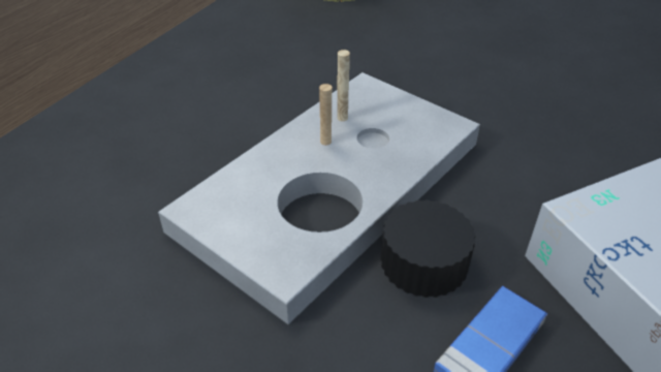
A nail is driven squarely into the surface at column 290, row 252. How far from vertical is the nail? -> approximately 0 degrees
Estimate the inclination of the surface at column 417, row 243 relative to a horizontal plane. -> approximately 0 degrees
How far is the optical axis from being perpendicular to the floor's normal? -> approximately 43 degrees
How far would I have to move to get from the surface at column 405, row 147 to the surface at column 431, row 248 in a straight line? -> approximately 3 inches
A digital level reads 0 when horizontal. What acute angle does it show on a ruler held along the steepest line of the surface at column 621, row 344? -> approximately 90 degrees
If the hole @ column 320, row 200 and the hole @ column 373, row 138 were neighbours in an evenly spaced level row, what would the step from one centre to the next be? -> approximately 2 inches
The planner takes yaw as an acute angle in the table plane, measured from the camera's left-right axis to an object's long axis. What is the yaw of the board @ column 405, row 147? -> approximately 50 degrees
